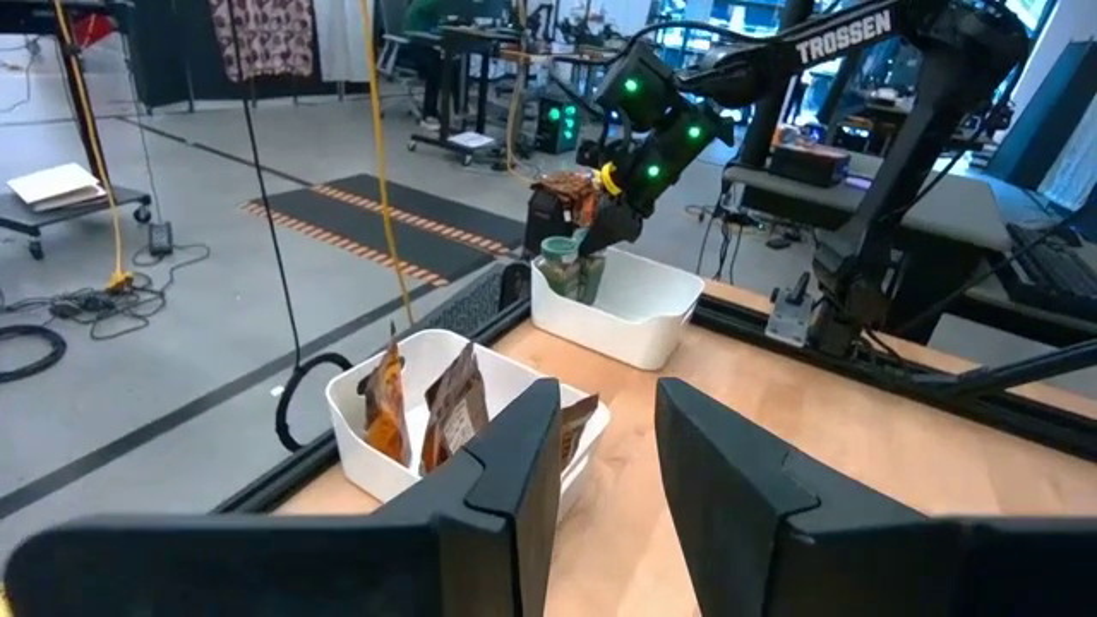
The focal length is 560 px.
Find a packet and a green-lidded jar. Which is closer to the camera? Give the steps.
Packet: at (455, 393), depth ~ 38.3 cm
Green-lidded jar: at (557, 266), depth ~ 67.0 cm
Depths: 38.3 < 67.0
Closer to the camera: packet
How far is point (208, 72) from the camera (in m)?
4.84
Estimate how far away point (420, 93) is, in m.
5.53
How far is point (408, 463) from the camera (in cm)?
45.0
